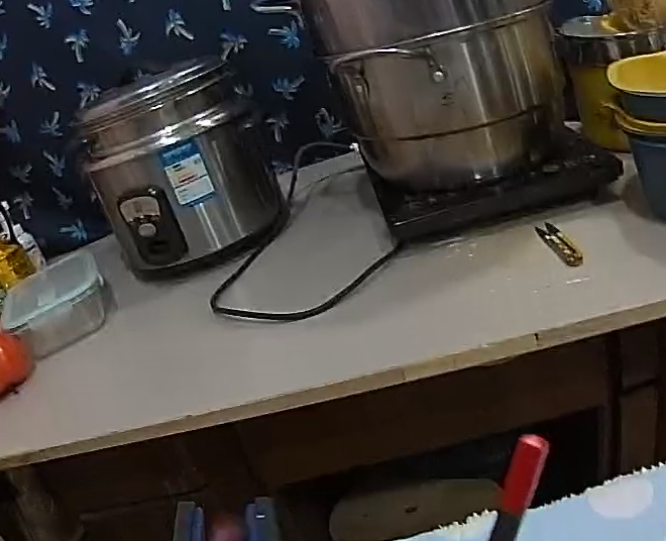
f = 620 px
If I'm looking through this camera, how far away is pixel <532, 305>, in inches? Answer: 20.9
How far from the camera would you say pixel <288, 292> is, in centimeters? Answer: 68.7
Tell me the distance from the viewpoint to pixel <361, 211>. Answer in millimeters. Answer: 845
